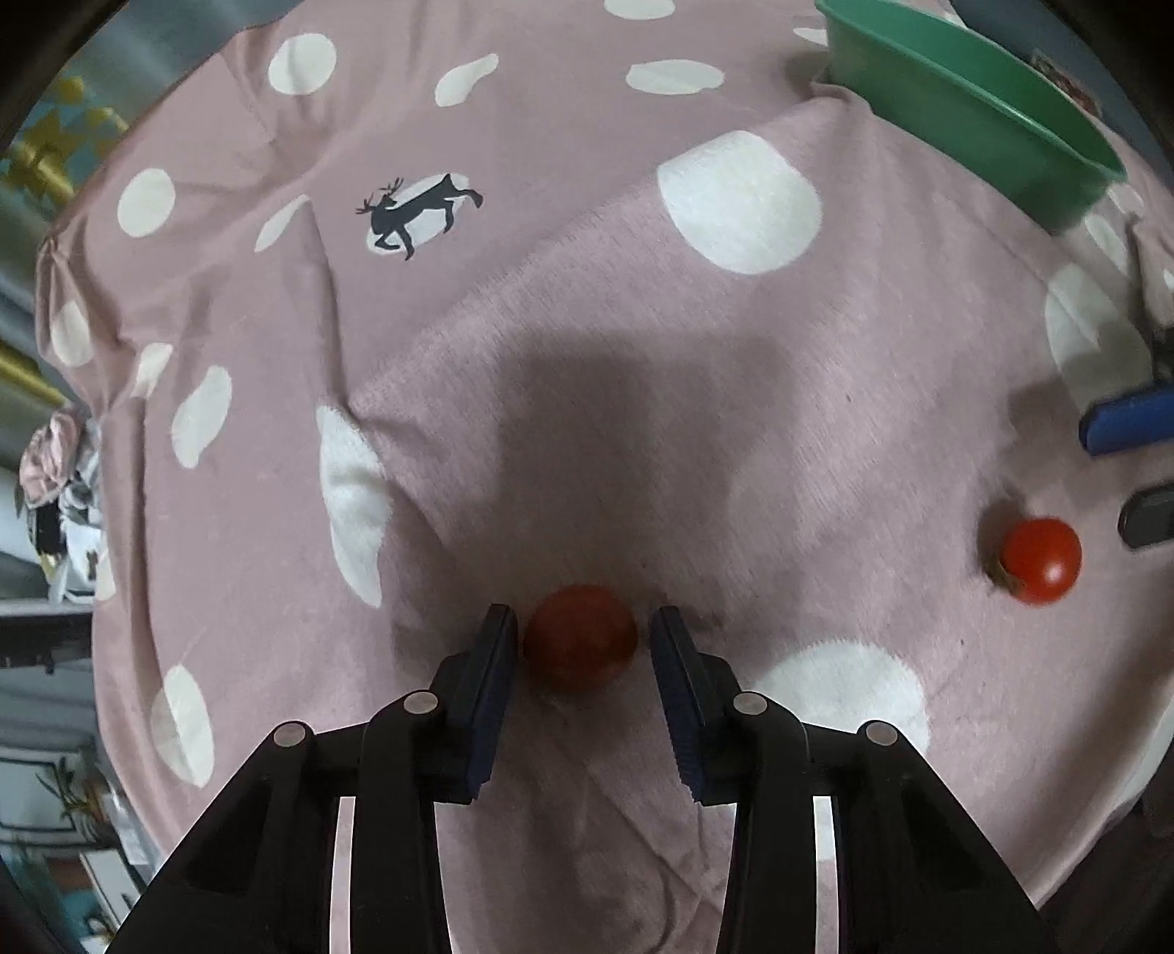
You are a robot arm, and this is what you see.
For the red tomato at (580, 635), the width is 3.0 centimeters.
The direct distance between the pink dotted cloth at (661, 331) and the red tomato at (580, 635) works out to 9.9 centimeters.
From the viewpoint of this photo, the pink dotted cloth at (661, 331) is 14.1 centimeters away.
